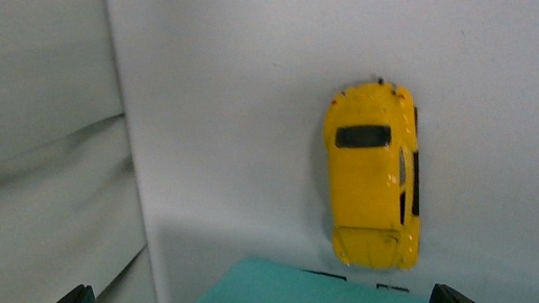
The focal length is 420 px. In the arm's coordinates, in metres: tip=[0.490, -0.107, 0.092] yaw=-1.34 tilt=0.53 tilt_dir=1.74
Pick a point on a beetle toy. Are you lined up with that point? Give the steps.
Beetle toy: at (372, 176)
Spot straight below the gripper: (369, 138)
Gap right in the image ≈ 0.006 m
Gap up in the image ≈ -0.018 m
Image right, in the arm's axes = (cos(yaw), sin(yaw)) = (cos(-1.34), sin(-1.34)) = (0.229, -0.973)
Image up, in the arm's axes = (-sin(yaw), cos(yaw)) = (0.973, 0.229)
Move = gap right × image right + gap up × image up = 0.006 × (0.229, -0.973) + (-0.018) × (0.973, 0.229) = (-0.016, -0.010) m
Target = tip + move = (0.490, -0.107) + (-0.016, -0.010) = (0.474, -0.117) m
Distance to move = √((-0.016)² + (-0.010)²) = 0.019 m
Lined up (within 0.02 m)? 0.019 < 0.02, so yes
